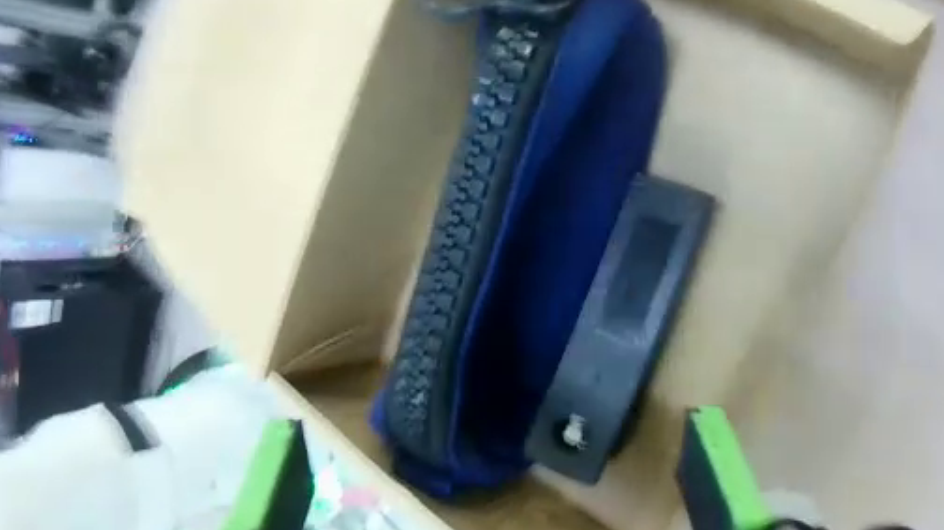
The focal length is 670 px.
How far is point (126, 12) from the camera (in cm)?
186.3
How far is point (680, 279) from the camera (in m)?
0.256
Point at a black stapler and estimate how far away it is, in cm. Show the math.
Pixel: (630, 304)
Edges: (562, 474), (682, 185)
Span in the image = sqrt((682 - 562)**2 + (474 - 185)**2) = 313 px
Physical span ~ 12.5 cm
Distance from the camera = focal length * physical span / span in the image = 670 * 12.5 / 313 = 26.8 cm
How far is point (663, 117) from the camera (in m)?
0.278
